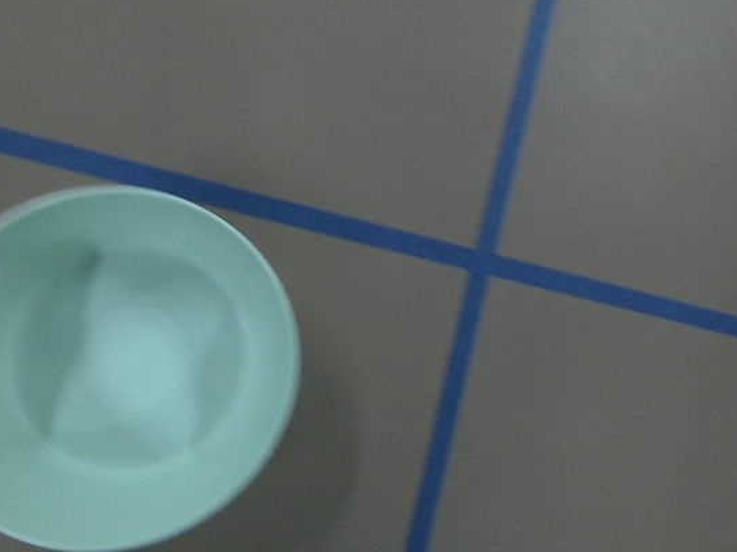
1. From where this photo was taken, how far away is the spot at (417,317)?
10.7 inches
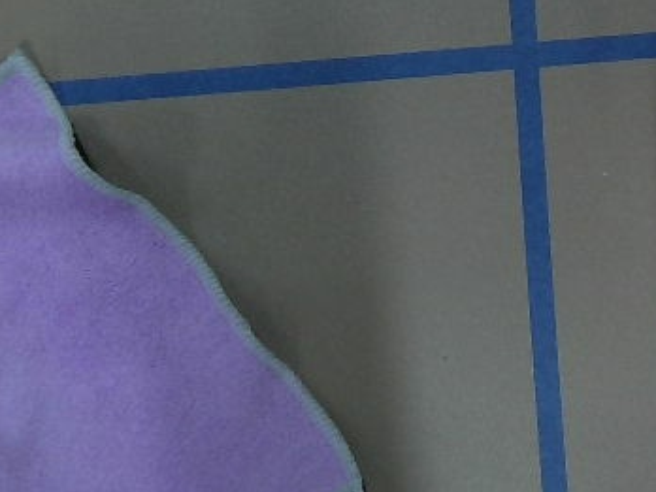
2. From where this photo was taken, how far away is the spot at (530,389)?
13.6 inches
